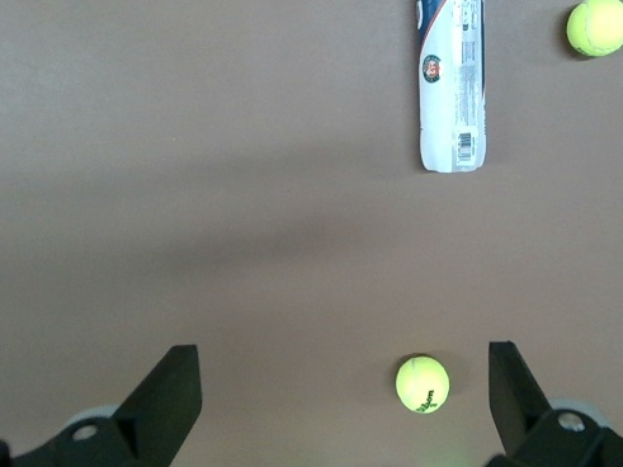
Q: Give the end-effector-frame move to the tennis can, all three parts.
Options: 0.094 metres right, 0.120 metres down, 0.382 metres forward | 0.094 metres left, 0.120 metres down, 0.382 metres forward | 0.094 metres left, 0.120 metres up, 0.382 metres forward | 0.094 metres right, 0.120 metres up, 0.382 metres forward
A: 0.094 metres right, 0.120 metres up, 0.382 metres forward
